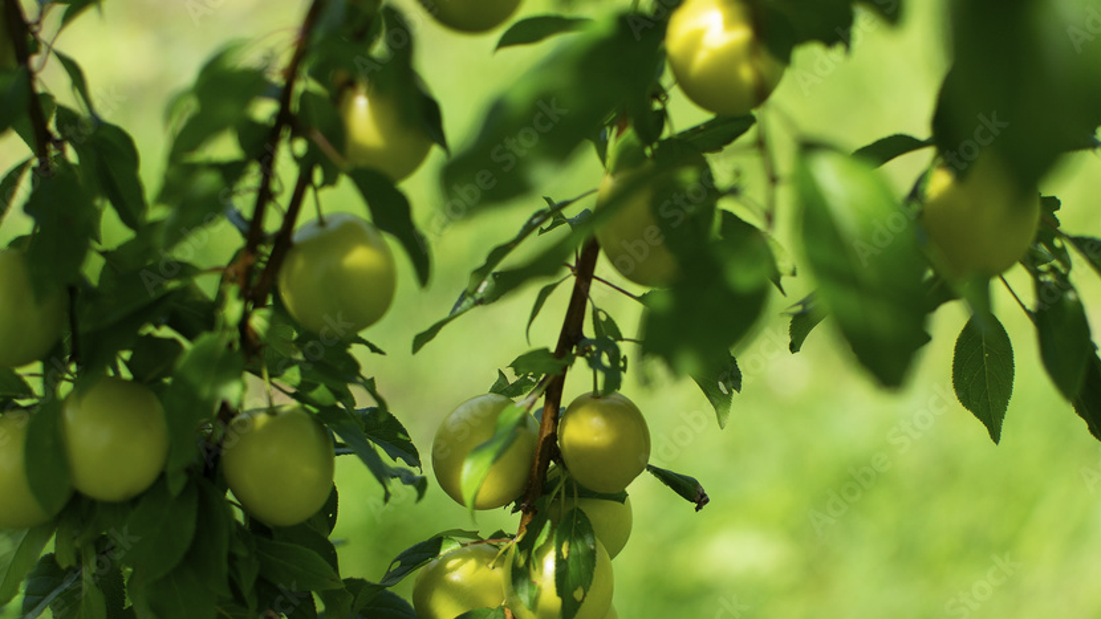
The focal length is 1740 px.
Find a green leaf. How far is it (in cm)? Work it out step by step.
Location: (864, 261)
Edge pixels: (827, 150), (901, 383)
Size in the image = sqrt((901 - 827)^2 + (383 - 150)^2) = 244 px
Real size ≈ 5.2 cm
Depth = focal length * real size / size in the image = 1740 * 5.2 / 244 = 37.1 cm
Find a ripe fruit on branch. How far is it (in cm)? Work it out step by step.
Location: (338, 276)
Edge pixels: (325, 336), (349, 215)
Size in the image = sqrt((349 - 325)^2 + (336 - 215)^2) = 123 px
Real size ≈ 3.0 cm
Depth = focal length * real size / size in the image = 1740 * 3.0 / 123 = 42.4 cm
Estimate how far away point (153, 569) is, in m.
0.43
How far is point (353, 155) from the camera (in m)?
0.41
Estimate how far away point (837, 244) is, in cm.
37.0
